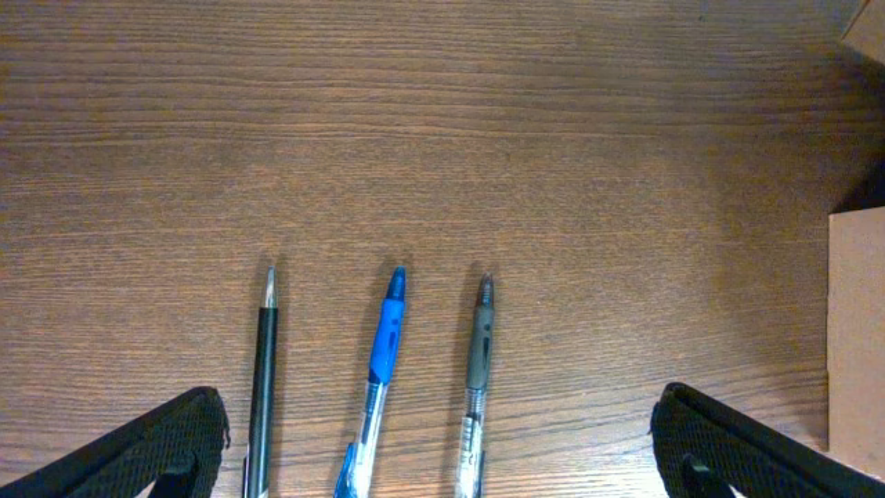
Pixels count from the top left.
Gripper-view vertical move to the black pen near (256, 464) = down
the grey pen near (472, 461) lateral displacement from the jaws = 0.6 in right
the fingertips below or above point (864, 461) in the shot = above
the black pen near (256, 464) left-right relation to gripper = left
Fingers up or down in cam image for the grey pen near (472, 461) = down
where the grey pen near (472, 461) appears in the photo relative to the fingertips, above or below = below
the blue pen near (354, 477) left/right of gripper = left
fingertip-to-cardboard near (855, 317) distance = 10.2 in
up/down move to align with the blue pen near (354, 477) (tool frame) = 4.8 in down
